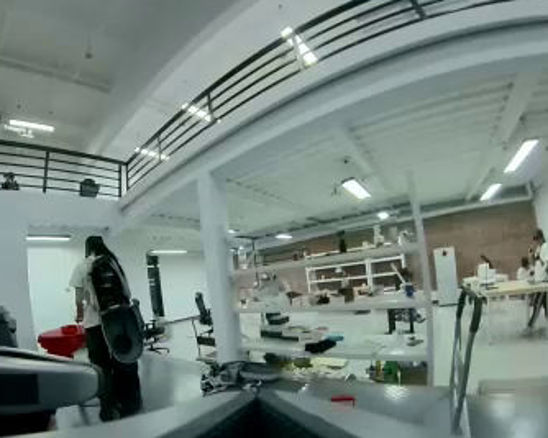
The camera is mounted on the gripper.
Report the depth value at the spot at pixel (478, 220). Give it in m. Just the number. 5.17
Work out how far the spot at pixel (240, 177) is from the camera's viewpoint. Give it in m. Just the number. 3.87
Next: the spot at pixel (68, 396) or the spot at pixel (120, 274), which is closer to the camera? spot at pixel (68, 396)
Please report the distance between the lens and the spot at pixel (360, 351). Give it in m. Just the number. 1.83
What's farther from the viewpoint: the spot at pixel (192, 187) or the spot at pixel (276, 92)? spot at pixel (192, 187)
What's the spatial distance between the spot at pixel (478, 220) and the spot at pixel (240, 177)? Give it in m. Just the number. 5.60
